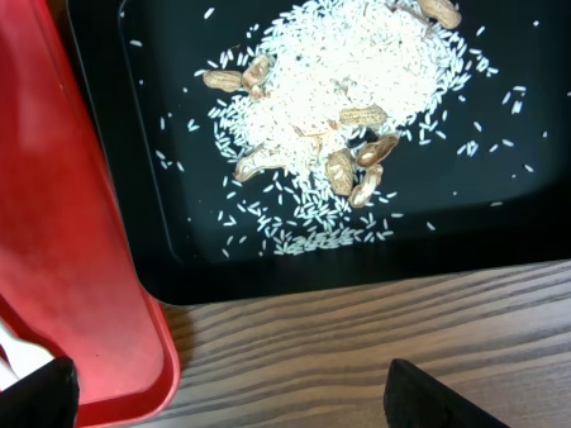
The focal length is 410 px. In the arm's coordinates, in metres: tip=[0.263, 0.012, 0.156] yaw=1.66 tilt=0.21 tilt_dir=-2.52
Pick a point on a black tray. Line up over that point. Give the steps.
Black tray: pixel (551, 226)
Spot straight below the gripper: (259, 218)
Offset right in the image: about 0.165 m
Offset up in the image: about 0.001 m
Image right, in the arm's axes = (cos(yaw), sin(yaw)) = (cos(1.66), sin(1.66)) = (-0.089, 0.996)
Image up, in the arm's axes = (-sin(yaw), cos(yaw)) = (-0.996, -0.089)
Move = offset right * image right + offset up * image up = 0.165 * (-0.089, 0.996) + 0.001 * (-0.996, -0.089) = (-0.016, 0.164) m
New position = tip + move = (0.263, 0.012) + (-0.016, 0.164) = (0.247, 0.176) m
Distance to move = sqrt((-0.016)^2 + 0.164^2) = 0.165 m
Lined up to begin with (within 0.02 m)? 0.165 >= 0.02, so no
